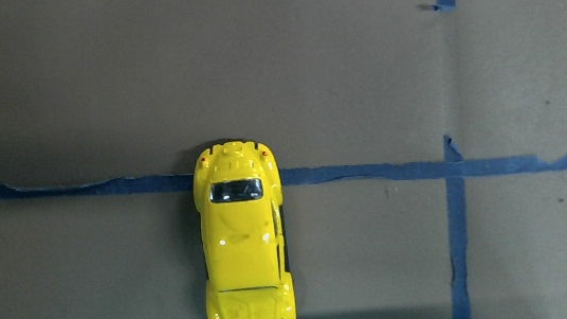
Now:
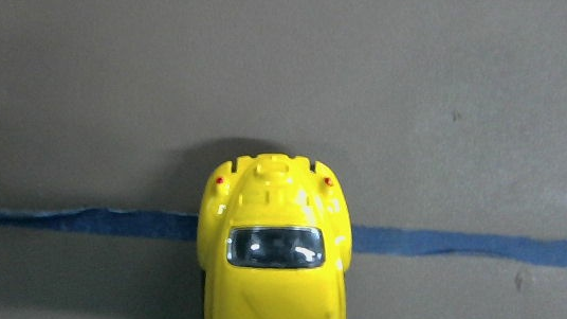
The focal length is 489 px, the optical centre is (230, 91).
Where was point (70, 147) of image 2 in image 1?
[97, 142]
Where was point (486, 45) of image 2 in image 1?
[347, 47]
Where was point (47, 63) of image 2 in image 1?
[75, 91]
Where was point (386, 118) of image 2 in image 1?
[291, 100]
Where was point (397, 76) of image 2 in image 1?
[294, 73]
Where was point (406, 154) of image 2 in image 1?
[306, 120]
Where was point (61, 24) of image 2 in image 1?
[81, 66]
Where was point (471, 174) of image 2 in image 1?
[347, 128]
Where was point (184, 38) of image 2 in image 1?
[159, 65]
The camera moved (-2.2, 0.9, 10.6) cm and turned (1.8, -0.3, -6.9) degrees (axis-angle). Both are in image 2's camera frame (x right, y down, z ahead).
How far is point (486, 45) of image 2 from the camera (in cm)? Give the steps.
In image 1: (347, 47)
Lens distortion: small
With the camera's turn undone = (347, 47) rotated by (-1.8, 0.3, 6.9) degrees = (353, 77)
Shift in x = 353 − 486 = -133 px
Pixels from centre = 353 − 230 = 123 px
Depth = (focal length × move right − pixels from centre × move ahead) / shift = (489 × (-2.2) − 123 × 10.6) / (-133) = (-1075.8 − 1303.8) / (-133) = -2379.6 / (-133) = 17.9 cm
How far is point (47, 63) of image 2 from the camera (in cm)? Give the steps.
In image 1: (75, 91)
Lens distortion: small
With the camera's turn undone = (75, 91) rotated by (-1.8, 0.3, 6.9) degrees = (78, 88)
Shift in x = 78 − 47 = 31 px
Pixels from centre = 78 − 230 = -152 px
Depth = (focal length × move right − pixels from centre × move ahead) / shift = (489 × (-2.2) − (-152) × 10.6) / 31 = (-1075.8 − (-1611.2)) / 31 = 535.4 / 31 = 17.3 cm
